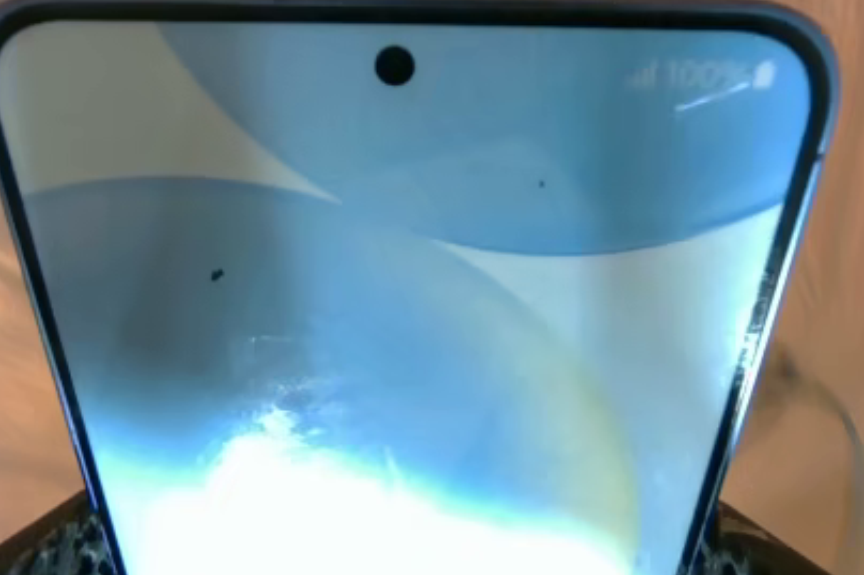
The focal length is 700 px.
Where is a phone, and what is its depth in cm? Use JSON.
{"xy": [407, 219], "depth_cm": 6.2}
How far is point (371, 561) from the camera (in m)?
0.082
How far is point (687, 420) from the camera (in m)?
0.071
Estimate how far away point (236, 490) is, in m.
0.077
